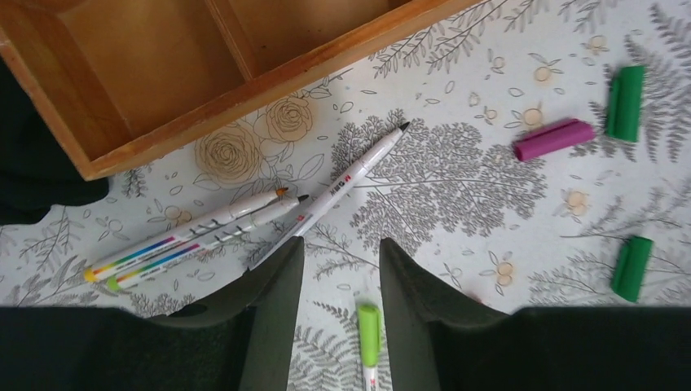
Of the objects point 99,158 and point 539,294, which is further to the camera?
point 539,294

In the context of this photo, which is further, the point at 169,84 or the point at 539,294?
the point at 539,294

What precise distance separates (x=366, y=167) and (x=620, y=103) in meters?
0.149

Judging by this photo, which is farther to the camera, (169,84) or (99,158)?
(169,84)

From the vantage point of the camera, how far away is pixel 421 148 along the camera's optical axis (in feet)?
0.679

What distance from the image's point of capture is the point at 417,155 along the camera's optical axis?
0.208 m

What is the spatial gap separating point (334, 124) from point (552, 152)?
13.1 cm

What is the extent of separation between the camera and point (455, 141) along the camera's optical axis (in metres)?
0.206

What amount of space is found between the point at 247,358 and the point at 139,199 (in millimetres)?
182

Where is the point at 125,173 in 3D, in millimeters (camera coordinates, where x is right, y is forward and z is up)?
(-131, 206, 15)

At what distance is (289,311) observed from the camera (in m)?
0.109

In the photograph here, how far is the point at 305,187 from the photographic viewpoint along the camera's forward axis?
0.211 metres

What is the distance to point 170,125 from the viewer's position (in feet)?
0.504

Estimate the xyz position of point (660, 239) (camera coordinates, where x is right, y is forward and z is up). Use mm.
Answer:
(202, 224, -27)

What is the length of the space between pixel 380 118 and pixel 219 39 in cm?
9.7

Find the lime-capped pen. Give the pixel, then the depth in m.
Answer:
[369,334], 0.223 m

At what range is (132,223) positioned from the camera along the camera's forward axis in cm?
21.3

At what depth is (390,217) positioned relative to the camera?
216 millimetres
